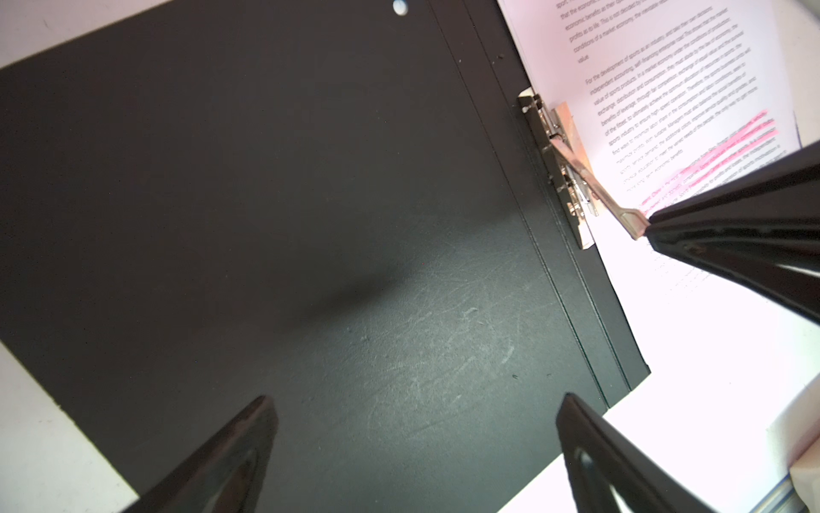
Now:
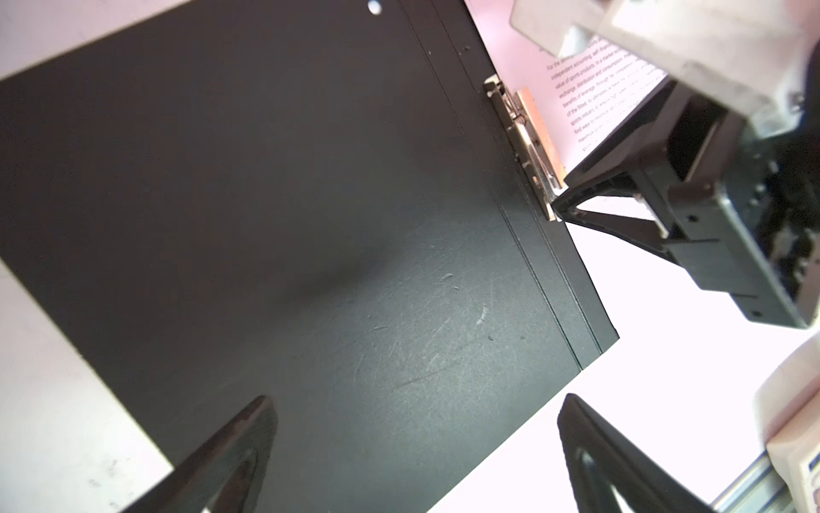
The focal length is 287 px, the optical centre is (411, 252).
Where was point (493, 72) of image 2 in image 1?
[528, 85]
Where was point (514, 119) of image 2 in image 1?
[550, 138]
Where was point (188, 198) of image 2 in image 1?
[185, 225]
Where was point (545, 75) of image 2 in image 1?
[583, 89]
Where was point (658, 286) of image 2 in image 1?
[692, 318]
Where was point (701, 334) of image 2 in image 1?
[733, 369]
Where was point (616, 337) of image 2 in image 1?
[647, 373]
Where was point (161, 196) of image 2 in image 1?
[154, 223]
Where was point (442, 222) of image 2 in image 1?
[468, 251]
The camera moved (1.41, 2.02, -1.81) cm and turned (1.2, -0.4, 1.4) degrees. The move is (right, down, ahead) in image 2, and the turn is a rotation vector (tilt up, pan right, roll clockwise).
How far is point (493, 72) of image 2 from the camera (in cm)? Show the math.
Match in image 1: (528, 85)
Lens distortion: small, but non-square pixels can throw off triangulation
Depth ≈ 19.1 cm
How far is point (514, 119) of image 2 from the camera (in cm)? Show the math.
Match in image 1: (550, 138)
Lens distortion: small, but non-square pixels can throw off triangulation
Depth ≈ 19.0 cm
